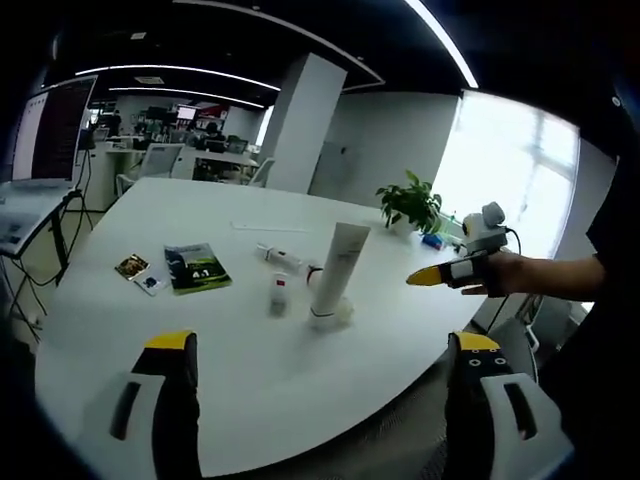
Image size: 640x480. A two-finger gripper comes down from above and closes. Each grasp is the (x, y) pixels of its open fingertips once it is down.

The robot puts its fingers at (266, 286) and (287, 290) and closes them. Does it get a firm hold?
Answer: Yes

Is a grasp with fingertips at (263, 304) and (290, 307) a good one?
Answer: No

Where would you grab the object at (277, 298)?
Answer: [[264, 293], [289, 296]]

